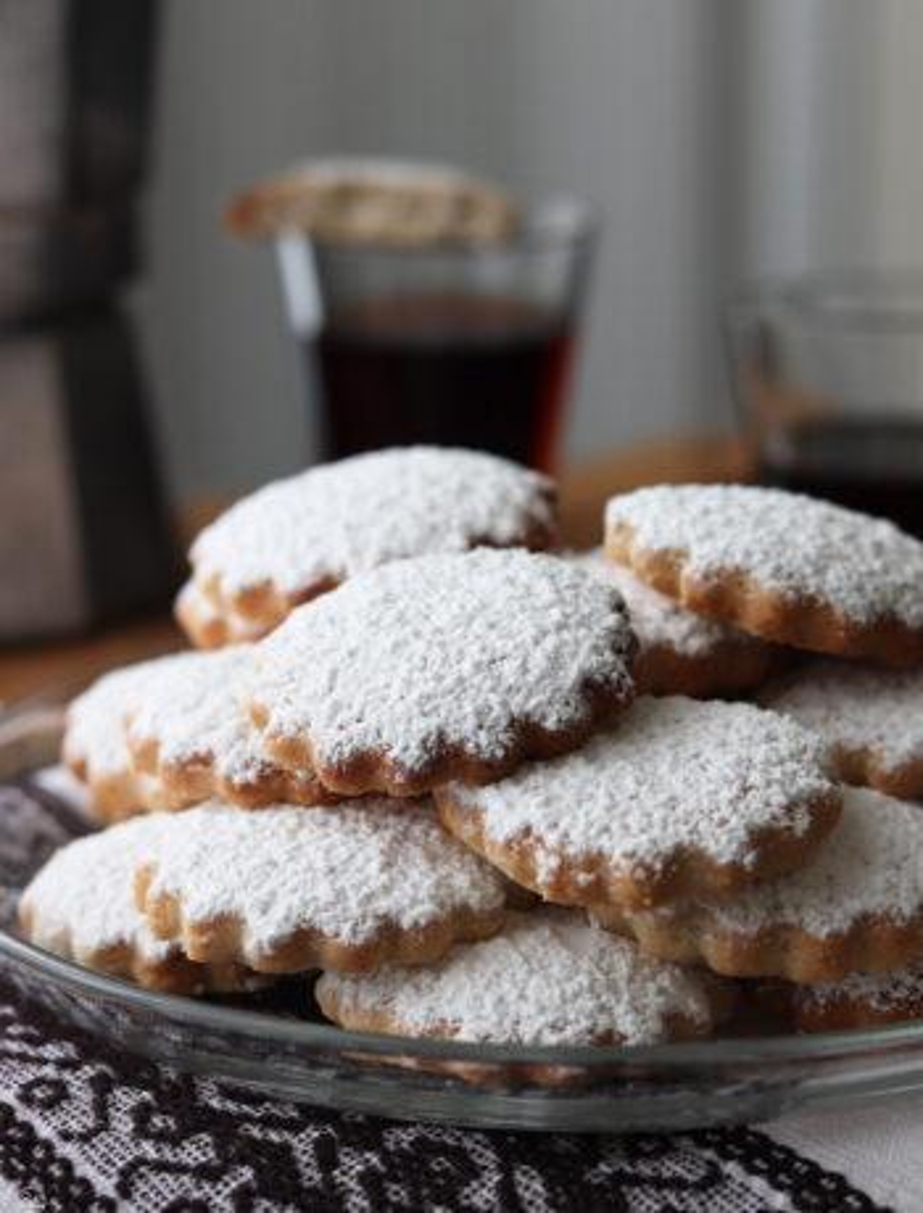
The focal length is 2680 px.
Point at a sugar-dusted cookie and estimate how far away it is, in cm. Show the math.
Location: (536, 992)
Endpoints: (320, 992), (731, 987)
Size in the image = sqrt((731 - 320)^2 + (992 - 987)^2) = 411 px
Physical size ≈ 5.9 cm
Depth = focal length * physical size / size in the image = 2680 * 5.9 / 411 = 38.5 cm
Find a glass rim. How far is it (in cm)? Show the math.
Location: (523, 241)
Endpoints: (275, 241), (599, 222)
Size in the image = sqrt((599 - 275)^2 + (241 - 222)^2) = 325 px
Physical size ≈ 7.5 cm
Depth = focal length * physical size / size in the image = 2680 * 7.5 / 325 = 61.8 cm
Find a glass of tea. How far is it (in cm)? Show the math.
Location: (444, 336)
Endpoints: (304, 354), (576, 320)
Size in the image = sqrt((576 - 304)^2 + (354 - 320)^2) = 274 px
Physical size ≈ 6.1 cm
Depth = focal length * physical size / size in the image = 2680 * 6.1 / 274 = 59.7 cm
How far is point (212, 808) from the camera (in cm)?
40.8
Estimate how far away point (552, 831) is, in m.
0.382
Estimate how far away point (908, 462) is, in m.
0.555
